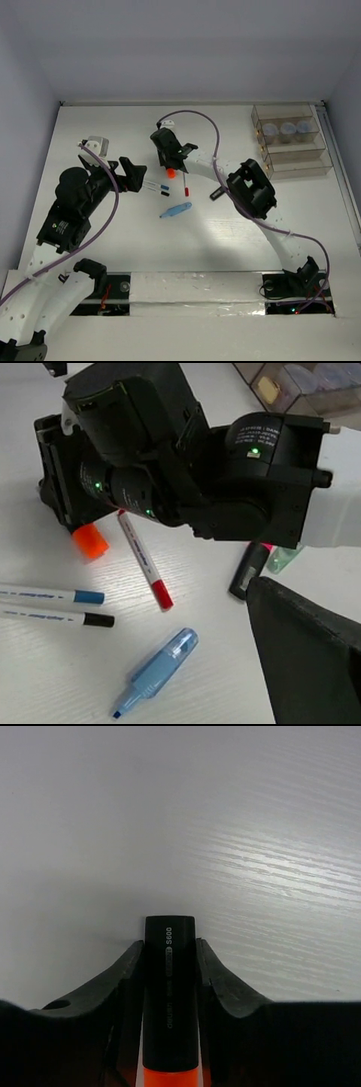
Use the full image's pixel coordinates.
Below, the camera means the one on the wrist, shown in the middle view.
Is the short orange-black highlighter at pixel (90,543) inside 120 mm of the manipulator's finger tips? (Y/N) N
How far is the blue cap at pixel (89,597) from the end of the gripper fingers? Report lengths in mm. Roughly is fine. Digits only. 280
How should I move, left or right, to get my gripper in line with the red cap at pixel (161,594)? right
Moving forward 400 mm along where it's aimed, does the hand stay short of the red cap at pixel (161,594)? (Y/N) N
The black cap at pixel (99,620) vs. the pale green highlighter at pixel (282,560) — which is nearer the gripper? black cap
